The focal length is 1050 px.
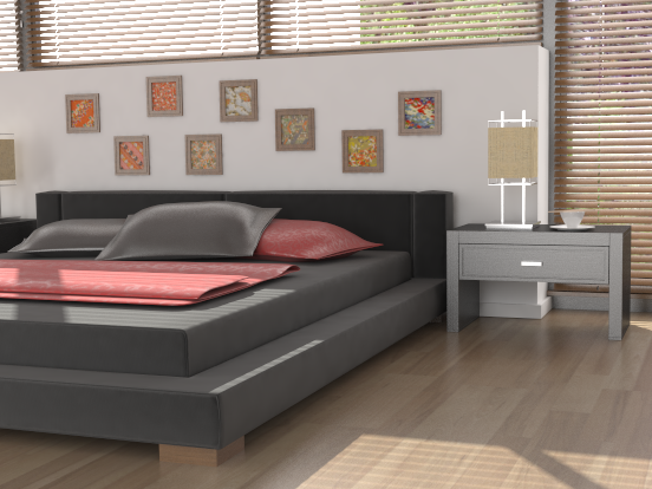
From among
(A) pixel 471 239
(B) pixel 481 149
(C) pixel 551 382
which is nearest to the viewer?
(C) pixel 551 382

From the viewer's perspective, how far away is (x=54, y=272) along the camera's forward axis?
358cm

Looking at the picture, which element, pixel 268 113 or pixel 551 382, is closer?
pixel 551 382

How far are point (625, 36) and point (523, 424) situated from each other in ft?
8.15

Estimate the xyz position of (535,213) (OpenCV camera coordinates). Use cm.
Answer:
(92, -14, 464)

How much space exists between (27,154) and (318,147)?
1.66 meters

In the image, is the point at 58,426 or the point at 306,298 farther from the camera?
the point at 306,298

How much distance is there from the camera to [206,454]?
2558 millimetres

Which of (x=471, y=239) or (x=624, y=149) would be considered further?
(x=624, y=149)

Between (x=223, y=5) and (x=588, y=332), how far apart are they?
2.50m

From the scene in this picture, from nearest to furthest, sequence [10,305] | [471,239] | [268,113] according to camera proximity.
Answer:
[10,305] < [471,239] < [268,113]

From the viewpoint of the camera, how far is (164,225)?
4.41m

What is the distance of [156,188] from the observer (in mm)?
5298

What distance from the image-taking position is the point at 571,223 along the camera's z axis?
426 centimetres

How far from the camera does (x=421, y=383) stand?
343 centimetres

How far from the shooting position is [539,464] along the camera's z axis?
8.33 feet

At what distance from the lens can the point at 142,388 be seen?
258 cm

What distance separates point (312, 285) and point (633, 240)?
6.24 feet

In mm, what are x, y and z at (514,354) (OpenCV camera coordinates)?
(694, 407, 3870)

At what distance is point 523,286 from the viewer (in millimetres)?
4687

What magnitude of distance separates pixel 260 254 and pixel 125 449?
1689 millimetres

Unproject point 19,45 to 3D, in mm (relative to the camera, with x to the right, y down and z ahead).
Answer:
(-1726, -1120, 5873)

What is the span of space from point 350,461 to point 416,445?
0.70ft
